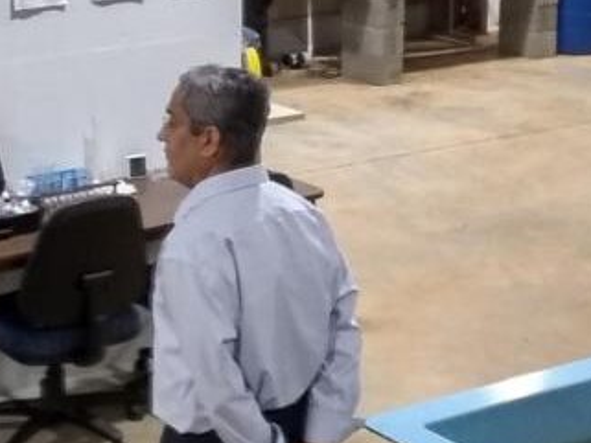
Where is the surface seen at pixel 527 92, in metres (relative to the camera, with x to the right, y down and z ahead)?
(1.33, -0.74, 11.13)

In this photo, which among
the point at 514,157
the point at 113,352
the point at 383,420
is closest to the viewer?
the point at 383,420

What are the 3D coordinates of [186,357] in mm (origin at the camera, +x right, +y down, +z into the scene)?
(-205, 258, 3629)

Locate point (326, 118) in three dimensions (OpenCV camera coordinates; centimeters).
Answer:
(17, -55, 1043)

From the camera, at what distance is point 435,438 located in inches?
167

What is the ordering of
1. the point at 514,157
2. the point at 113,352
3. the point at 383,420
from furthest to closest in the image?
the point at 514,157, the point at 113,352, the point at 383,420

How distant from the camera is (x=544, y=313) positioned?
7274 millimetres

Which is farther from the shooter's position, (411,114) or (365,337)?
(411,114)

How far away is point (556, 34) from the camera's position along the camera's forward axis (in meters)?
12.2

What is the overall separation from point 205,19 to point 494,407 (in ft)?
7.67

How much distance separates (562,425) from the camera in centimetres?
474

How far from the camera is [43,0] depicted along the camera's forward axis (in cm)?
600

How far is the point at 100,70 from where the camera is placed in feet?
20.4

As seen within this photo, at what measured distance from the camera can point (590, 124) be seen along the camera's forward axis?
1035 centimetres

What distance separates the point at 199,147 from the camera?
3.63 m

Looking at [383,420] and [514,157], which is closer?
[383,420]

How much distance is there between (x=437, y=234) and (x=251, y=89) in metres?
4.68

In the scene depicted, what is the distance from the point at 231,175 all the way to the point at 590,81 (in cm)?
803

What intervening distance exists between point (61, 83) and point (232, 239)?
105 inches

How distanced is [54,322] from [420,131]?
479 cm

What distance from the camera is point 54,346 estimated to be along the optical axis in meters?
5.65

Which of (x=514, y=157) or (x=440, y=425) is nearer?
(x=440, y=425)

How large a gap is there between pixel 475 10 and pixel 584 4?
82 centimetres
